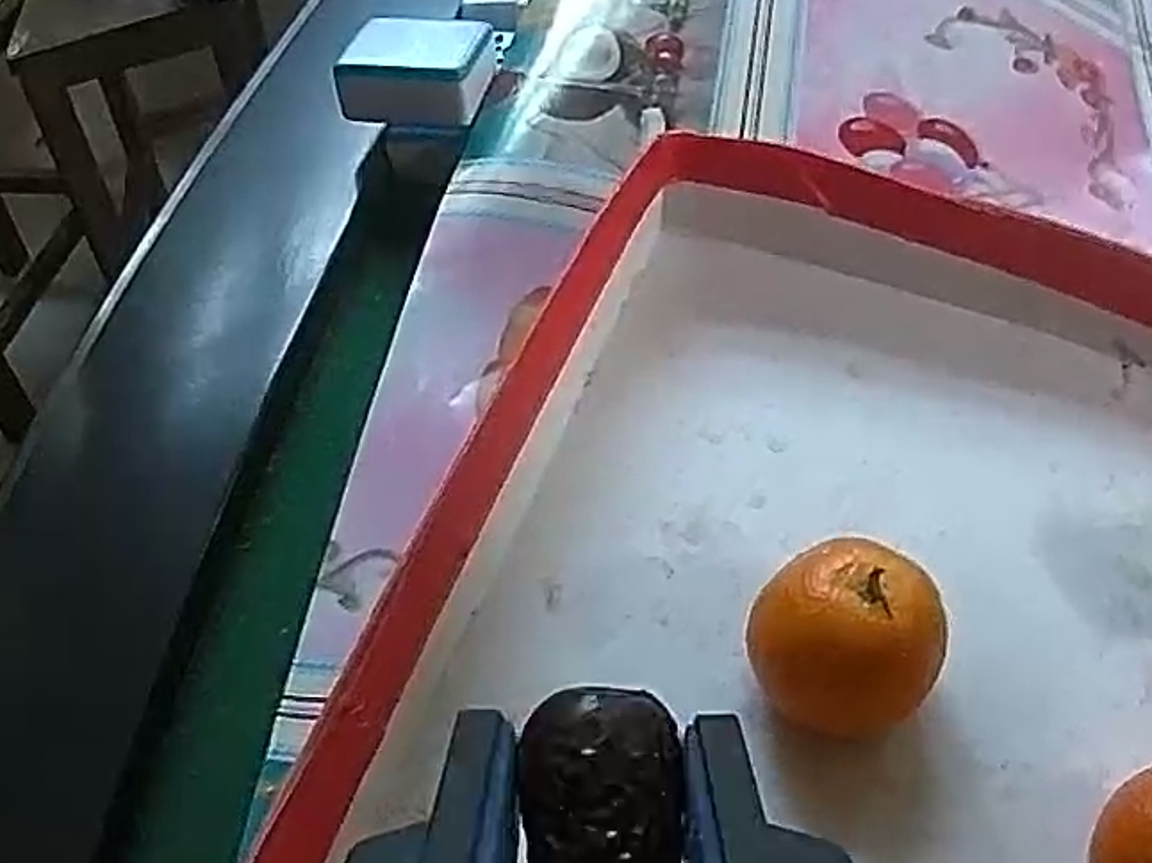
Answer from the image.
versus the wrinkled date @ [605, 780], the smooth round fruit @ [853, 619] in camera depth: farther
The photo shows the smooth round fruit @ [853, 619], relative to the wrinkled date @ [605, 780], on the right.
